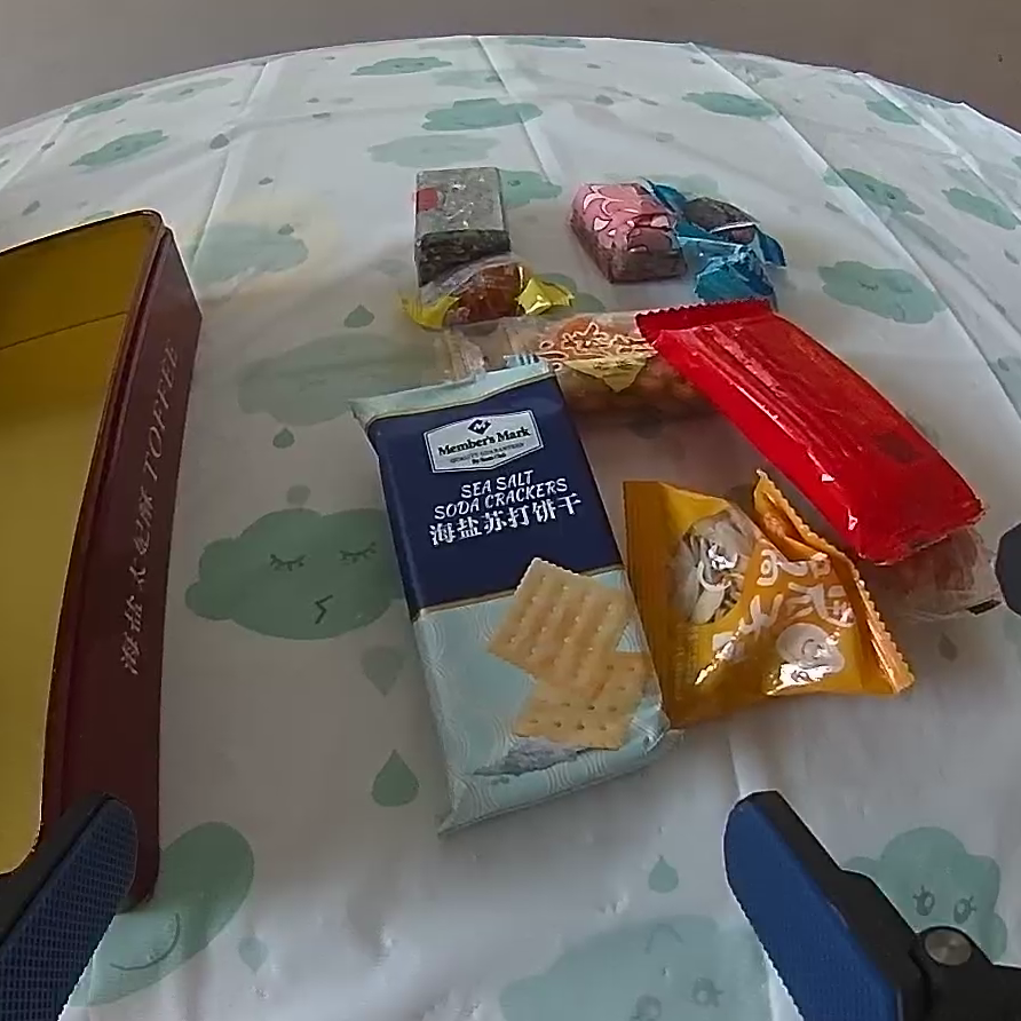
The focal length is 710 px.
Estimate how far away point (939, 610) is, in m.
0.161
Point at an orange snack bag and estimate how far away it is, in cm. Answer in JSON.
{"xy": [751, 604], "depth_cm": 15.9}
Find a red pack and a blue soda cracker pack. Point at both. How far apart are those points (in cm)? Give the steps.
Red pack: pixel (891, 496), depth ≈ 15.5 cm
Blue soda cracker pack: pixel (508, 563), depth ≈ 17.3 cm
Difference in the image plane ≈ 10.3 cm
Depth difference = 17.3 − 15.5 = 1.8 cm
Distance = √(difference in the image plane² + depth difference²) = √(10.3² + 1.8²) = 10.5 cm
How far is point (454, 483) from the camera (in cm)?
18.2
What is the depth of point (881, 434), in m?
0.169
